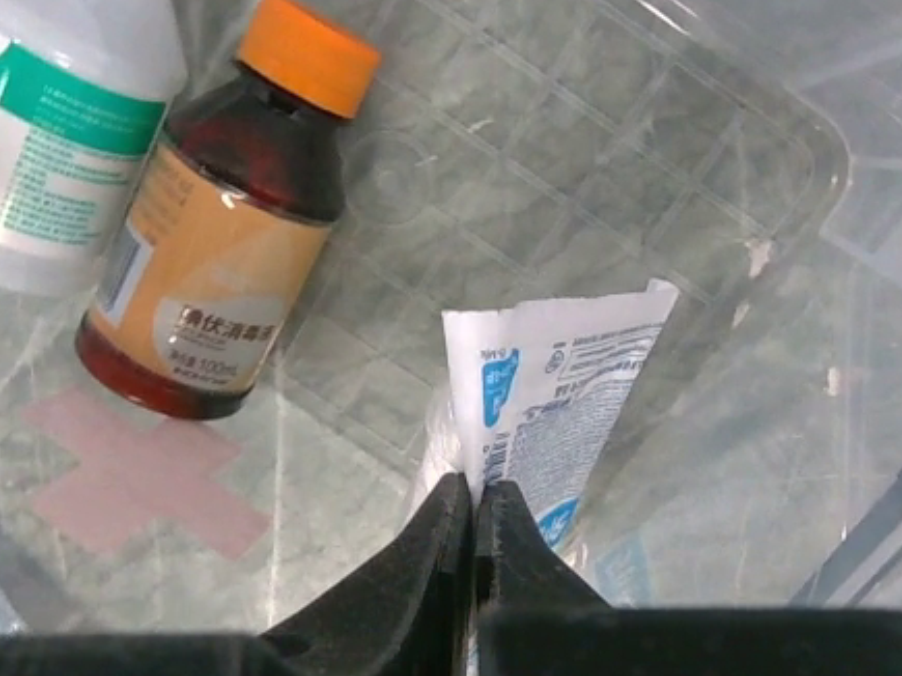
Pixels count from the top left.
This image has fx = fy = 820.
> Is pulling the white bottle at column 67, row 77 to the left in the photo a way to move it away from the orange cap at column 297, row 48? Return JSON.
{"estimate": "yes"}
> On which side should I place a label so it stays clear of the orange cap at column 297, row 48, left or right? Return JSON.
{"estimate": "right"}
